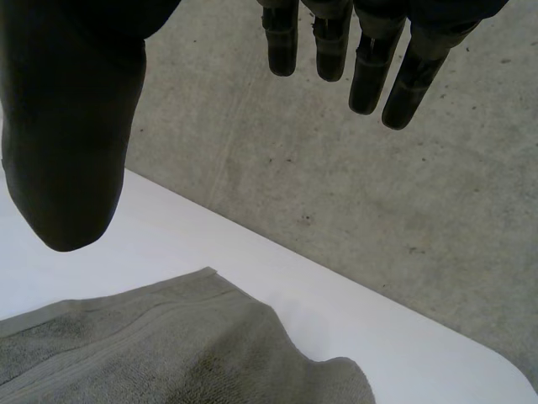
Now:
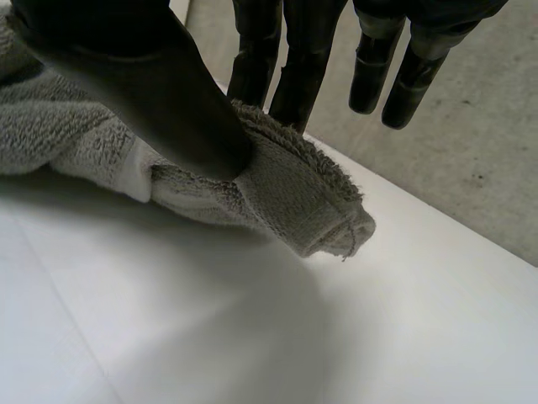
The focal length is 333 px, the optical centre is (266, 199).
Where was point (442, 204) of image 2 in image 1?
[285, 240]
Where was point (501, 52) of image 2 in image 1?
[305, 124]
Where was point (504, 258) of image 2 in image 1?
[330, 279]
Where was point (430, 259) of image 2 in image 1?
[272, 298]
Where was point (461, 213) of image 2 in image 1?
[299, 246]
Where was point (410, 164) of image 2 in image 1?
[257, 211]
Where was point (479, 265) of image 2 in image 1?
[310, 292]
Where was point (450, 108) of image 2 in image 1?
[279, 165]
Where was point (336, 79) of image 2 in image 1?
[187, 141]
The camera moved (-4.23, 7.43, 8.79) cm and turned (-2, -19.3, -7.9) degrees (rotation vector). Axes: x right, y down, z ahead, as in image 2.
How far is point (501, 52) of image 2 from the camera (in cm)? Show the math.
In image 1: (305, 124)
Lens distortion: small
Without the rotation = (305, 124) rotated by (2, 19.3, 7.9) degrees = (442, 118)
Shift in y = 118 - 52 = 66 px
Pixels from centre = 118 - 199 = -81 px
Depth = (focal length × move down - pixels from centre × move ahead) / shift = (333 × 7.43 - (-81) × 8.79) / 66 = (2474.19 - (-711.99)) / 66 = 3186.18 / 66 = 48.3 cm
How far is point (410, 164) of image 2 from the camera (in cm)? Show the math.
In image 1: (257, 211)
Lens distortion: small
Without the rotation = (257, 211) rotated by (2, 19.3, 7.9) degrees = (371, 206)
Shift in y = 206 - 164 = 42 px
Pixels from centre = 206 - 199 = 7 px
Depth = (focal length × move down - pixels from centre × move ahead) / shift = (333 × 7.43 - 7 × 8.79) / 42 = (2474.19 - 61.53) / 42 = 2412.66 / 42 = 57.4 cm
